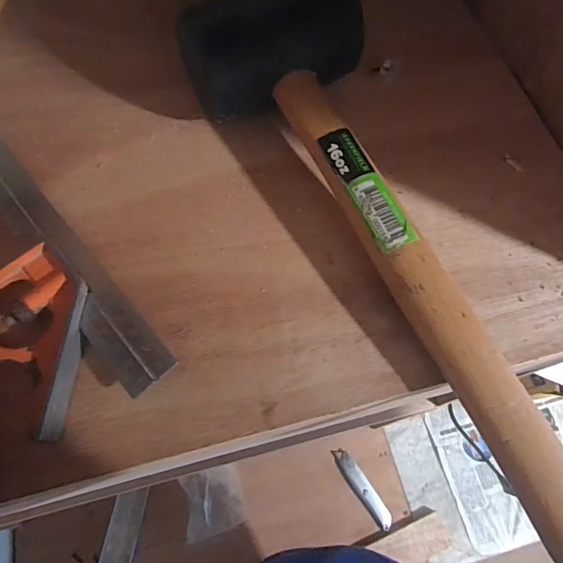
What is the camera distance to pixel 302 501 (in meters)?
0.786

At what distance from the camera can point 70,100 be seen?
0.266 m

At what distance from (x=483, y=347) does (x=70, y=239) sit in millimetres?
204

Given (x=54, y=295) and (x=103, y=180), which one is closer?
(x=54, y=295)

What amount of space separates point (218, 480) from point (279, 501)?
0.399 ft

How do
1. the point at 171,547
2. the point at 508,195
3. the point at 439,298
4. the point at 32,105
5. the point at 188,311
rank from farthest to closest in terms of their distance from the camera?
the point at 171,547 > the point at 32,105 > the point at 508,195 > the point at 188,311 > the point at 439,298

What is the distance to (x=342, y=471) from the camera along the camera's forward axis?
819 mm

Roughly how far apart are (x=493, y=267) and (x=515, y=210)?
0.038m

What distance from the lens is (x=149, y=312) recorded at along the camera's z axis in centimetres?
20.4

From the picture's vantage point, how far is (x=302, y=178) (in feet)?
0.787

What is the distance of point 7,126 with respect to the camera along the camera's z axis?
9.97 inches

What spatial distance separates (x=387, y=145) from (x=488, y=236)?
8.0cm

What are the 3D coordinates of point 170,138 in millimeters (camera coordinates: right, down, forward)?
(-66, -86, 253)

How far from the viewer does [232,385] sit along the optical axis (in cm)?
19.5

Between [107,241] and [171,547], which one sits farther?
[171,547]

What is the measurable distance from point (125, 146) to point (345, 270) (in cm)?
15.1

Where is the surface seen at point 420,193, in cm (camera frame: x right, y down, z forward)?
(7.9, -5.0, 23.7)

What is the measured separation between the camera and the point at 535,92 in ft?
0.862

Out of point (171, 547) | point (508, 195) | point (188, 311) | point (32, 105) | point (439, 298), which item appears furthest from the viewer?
point (171, 547)

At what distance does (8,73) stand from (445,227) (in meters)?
0.289

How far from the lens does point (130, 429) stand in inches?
7.31

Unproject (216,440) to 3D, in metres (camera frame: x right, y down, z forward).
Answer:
(-0.029, 0.070, 0.186)

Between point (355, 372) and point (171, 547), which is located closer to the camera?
point (355, 372)
